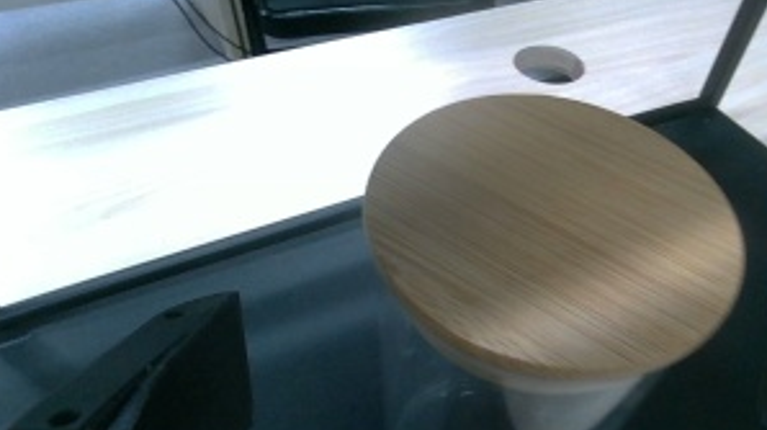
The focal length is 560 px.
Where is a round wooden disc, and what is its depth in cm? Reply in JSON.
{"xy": [554, 235], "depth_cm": 9.6}
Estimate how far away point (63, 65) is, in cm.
147.0
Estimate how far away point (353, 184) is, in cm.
30.1
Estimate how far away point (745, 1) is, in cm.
30.0
